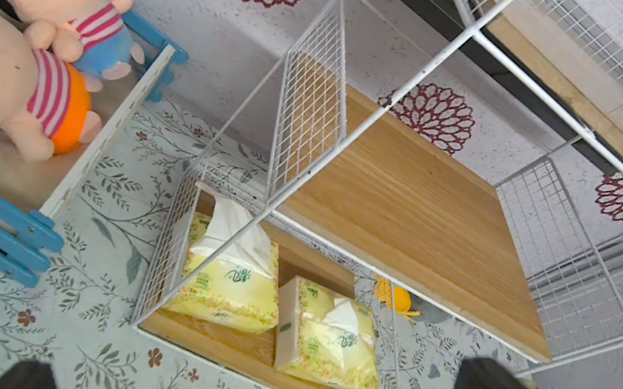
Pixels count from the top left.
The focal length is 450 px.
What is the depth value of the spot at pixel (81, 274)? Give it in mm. 443 mm
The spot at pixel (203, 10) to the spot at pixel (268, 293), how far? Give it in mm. 360 mm
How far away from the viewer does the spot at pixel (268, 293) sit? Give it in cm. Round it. 51 cm
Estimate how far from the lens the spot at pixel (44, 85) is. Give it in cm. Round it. 37 cm
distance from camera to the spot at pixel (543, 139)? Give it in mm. 731 mm
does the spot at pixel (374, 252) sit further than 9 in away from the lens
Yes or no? yes
